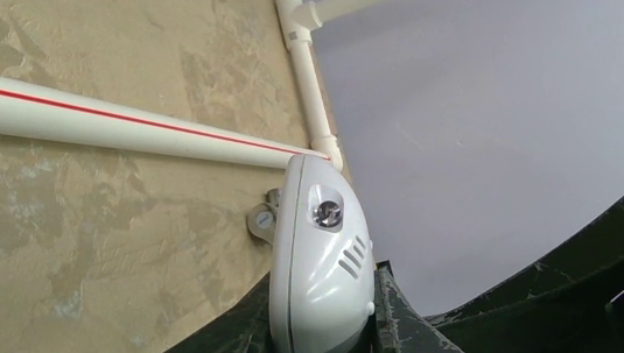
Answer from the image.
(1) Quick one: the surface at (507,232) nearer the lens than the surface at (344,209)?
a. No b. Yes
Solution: a. No
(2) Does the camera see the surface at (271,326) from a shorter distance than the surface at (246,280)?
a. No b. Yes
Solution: b. Yes
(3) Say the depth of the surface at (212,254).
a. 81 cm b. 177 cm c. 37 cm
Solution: c. 37 cm
